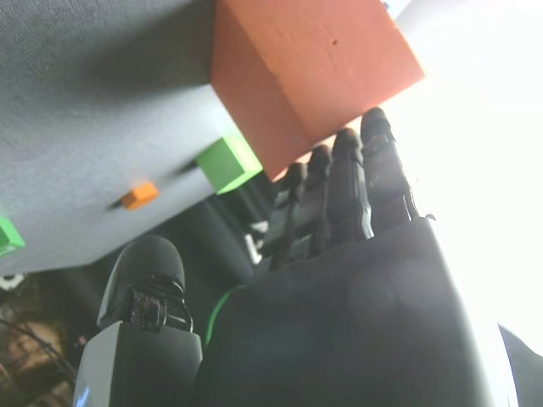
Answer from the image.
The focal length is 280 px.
* **depth of the spot at (x=4, y=84):** 13.0 centimeters
* **depth of the spot at (x=300, y=96):** 16.3 centimeters
* **depth of the spot at (x=28, y=66):** 13.0 centimeters
